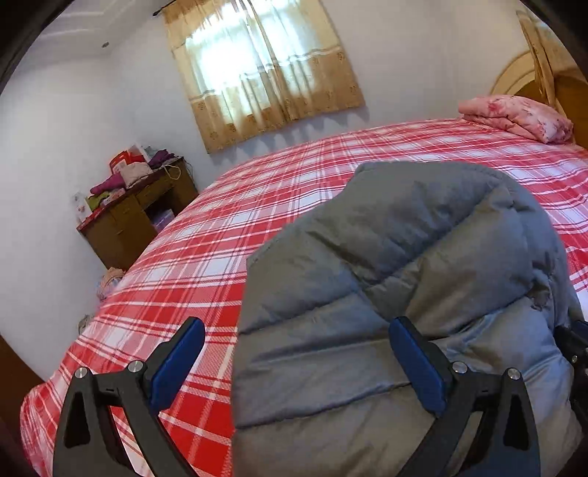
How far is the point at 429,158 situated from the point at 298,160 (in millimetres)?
478

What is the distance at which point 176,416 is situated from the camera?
160 mm

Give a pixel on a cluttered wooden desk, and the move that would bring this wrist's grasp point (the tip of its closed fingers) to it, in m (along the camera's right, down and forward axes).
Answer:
[140, 217], offset (-1.221, -0.318, 1.328)

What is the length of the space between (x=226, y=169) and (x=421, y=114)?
1.998 m

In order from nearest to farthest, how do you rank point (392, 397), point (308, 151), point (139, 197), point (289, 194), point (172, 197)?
point (392, 397) → point (289, 194) → point (308, 151) → point (139, 197) → point (172, 197)

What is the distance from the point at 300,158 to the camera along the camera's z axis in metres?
0.822

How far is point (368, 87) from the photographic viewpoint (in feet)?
4.951

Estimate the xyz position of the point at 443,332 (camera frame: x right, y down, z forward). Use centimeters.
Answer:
(6.8, 3.7, 8.4)

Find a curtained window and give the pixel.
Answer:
(265, 70)

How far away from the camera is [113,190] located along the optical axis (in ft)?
4.422

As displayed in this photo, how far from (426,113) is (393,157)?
1.722 metres

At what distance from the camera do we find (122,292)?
405 millimetres

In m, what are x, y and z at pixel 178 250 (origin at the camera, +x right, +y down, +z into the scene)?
(-0.268, -0.005, 0.470)

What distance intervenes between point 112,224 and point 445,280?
178.9 cm

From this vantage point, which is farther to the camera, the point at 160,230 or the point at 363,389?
the point at 160,230

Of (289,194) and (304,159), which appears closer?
(289,194)

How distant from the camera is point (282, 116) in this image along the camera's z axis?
5.605 ft

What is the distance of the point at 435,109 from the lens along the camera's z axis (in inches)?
58.60

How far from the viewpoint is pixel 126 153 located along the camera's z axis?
1.610 metres
